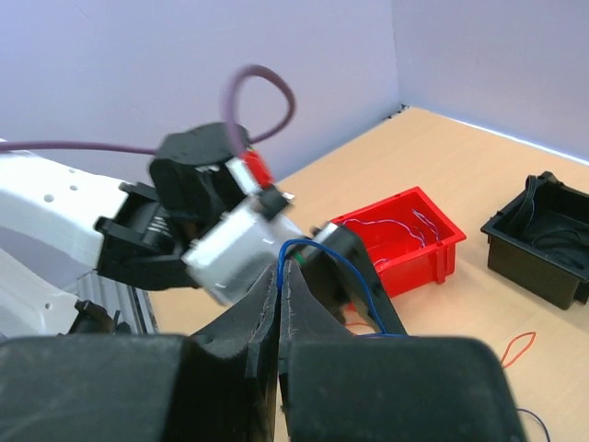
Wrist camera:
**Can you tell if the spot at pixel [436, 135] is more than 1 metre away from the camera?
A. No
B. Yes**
A

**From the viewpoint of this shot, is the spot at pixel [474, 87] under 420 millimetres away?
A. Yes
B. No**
B

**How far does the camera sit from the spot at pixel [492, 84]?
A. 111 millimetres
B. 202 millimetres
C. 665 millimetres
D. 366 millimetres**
C

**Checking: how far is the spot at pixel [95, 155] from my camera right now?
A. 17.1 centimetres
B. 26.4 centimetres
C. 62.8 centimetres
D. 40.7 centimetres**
C

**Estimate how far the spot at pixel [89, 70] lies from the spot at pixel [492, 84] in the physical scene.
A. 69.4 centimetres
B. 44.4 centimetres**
A

